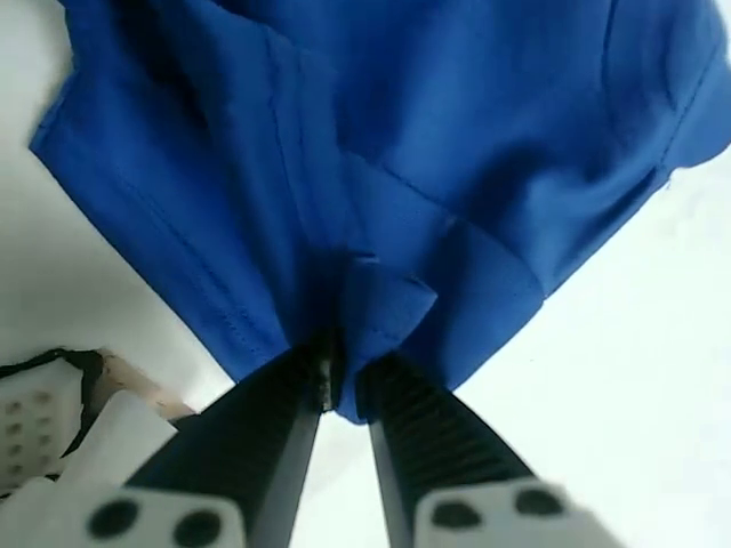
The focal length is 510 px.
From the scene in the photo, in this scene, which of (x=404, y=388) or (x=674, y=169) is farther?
(x=674, y=169)

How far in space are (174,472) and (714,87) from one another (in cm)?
18.6

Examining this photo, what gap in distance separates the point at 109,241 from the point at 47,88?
49 millimetres

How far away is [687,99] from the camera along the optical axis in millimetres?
162

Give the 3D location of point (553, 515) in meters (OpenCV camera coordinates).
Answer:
(0.025, 0.034, 0.073)

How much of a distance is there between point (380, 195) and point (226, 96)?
55mm

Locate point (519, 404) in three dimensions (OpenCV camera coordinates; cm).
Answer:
(5.8, 5.3, 20.9)

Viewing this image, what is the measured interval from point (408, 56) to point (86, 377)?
0.16 metres

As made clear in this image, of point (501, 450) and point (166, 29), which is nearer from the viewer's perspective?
point (501, 450)

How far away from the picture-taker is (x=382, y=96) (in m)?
0.16

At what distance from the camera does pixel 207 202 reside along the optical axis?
15.8cm

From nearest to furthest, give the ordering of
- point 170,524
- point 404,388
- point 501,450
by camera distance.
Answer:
1. point 170,524
2. point 501,450
3. point 404,388

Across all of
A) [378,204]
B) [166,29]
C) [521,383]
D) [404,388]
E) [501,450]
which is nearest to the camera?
[501,450]

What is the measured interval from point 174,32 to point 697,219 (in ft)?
0.61

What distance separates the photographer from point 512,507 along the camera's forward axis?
74mm

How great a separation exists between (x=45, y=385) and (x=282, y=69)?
13.2 centimetres

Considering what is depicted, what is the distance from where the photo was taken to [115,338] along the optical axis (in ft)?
0.60

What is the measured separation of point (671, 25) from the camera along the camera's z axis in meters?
0.16

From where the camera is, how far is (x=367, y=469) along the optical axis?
212 mm

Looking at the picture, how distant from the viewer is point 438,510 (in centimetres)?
7.5

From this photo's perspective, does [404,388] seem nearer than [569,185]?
Yes

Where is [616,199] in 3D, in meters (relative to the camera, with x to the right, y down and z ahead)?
(0.082, -0.026, 0.175)

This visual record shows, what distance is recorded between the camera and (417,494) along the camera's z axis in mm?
82
